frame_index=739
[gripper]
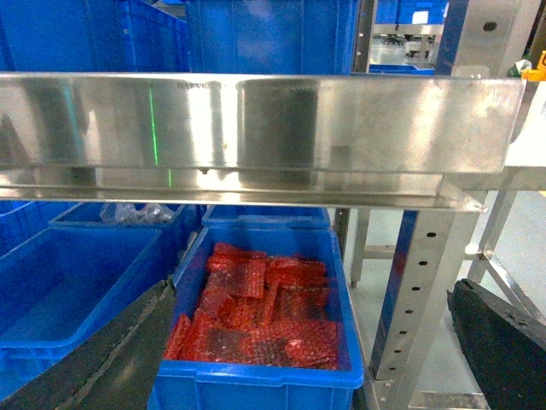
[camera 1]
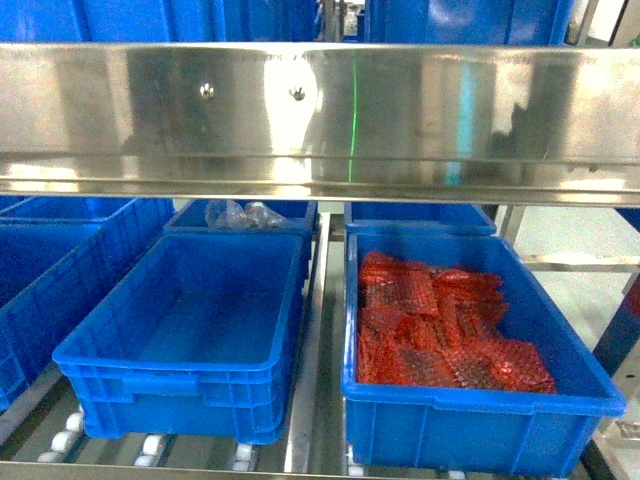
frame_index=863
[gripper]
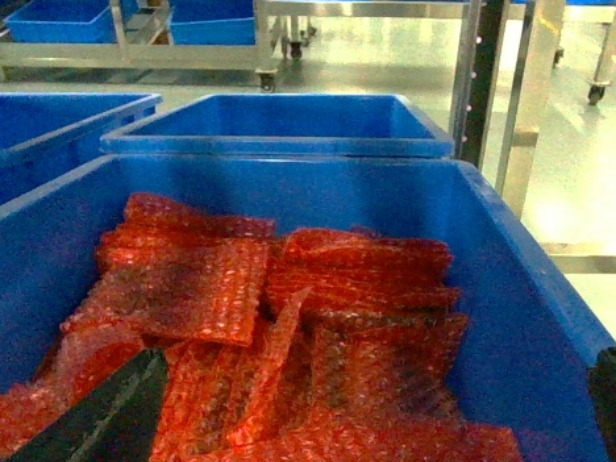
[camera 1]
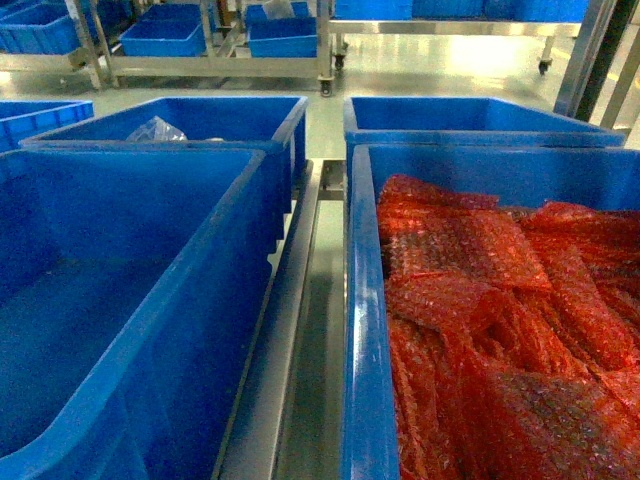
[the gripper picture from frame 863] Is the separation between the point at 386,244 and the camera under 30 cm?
No.
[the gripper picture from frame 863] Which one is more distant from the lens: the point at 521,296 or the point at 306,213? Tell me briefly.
Probably the point at 306,213.
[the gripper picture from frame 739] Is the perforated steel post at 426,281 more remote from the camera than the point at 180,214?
No.
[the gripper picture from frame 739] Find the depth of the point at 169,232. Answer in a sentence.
I'd say 94.0 cm.
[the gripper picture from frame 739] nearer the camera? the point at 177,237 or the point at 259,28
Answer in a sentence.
That's the point at 259,28.
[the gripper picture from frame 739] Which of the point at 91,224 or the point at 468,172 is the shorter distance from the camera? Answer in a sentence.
The point at 468,172 is in front.
